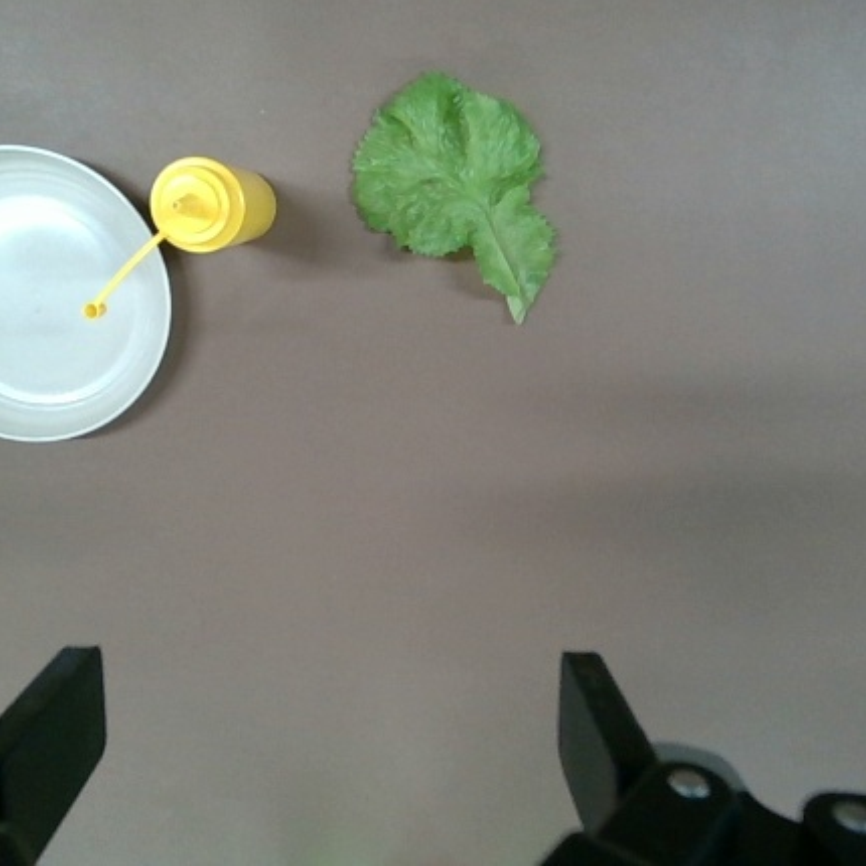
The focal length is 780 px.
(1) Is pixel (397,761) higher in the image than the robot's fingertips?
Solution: No.
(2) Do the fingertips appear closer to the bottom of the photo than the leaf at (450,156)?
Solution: Yes.
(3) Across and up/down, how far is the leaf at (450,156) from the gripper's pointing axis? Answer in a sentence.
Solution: Go 5.4 centimetres right and 17.0 centimetres up.
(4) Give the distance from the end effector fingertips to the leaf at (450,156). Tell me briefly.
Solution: 41.2 centimetres away.
